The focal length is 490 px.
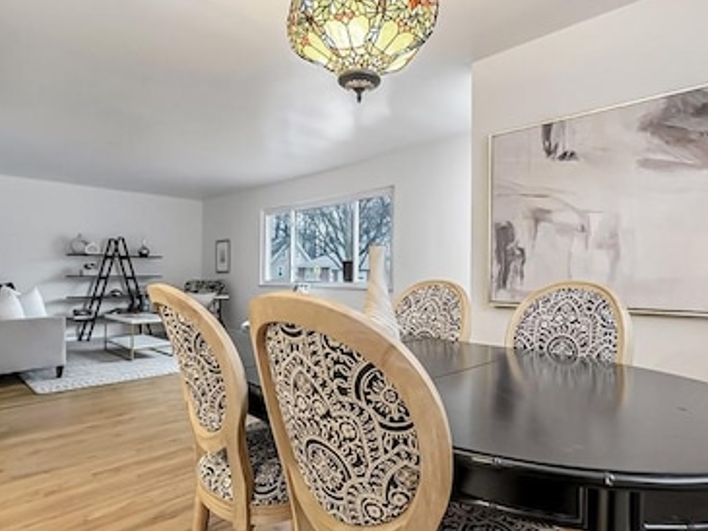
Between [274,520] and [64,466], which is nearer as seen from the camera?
[274,520]

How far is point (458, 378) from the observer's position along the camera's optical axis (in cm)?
133

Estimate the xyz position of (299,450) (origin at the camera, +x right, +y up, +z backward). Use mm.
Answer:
(-105, -361, -937)

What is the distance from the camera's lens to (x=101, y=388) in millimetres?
4080

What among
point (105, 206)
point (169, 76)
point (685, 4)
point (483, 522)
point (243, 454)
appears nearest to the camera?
point (483, 522)

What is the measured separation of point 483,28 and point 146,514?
9.06ft

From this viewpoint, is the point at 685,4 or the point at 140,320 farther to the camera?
the point at 140,320

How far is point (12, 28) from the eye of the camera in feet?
8.30

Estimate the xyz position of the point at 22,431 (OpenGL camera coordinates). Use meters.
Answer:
(-2.04, -1.02, -2.98)

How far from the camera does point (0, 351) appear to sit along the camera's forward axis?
412 cm

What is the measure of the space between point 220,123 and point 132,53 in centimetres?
128

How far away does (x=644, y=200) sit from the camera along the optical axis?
223 cm

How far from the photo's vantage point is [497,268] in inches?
110

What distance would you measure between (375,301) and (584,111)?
1.73 m

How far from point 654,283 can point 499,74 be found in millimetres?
1420

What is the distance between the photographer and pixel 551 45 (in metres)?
2.60

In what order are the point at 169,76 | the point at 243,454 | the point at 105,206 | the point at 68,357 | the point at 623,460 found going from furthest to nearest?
the point at 105,206, the point at 68,357, the point at 169,76, the point at 243,454, the point at 623,460

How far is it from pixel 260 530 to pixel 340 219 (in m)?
4.29

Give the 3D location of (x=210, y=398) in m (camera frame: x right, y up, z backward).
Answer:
(-0.39, -0.36, -1.31)

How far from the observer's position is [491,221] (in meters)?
2.79

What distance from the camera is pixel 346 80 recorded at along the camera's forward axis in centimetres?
154

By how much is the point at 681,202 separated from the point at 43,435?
143 inches

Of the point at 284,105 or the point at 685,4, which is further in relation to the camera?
the point at 284,105
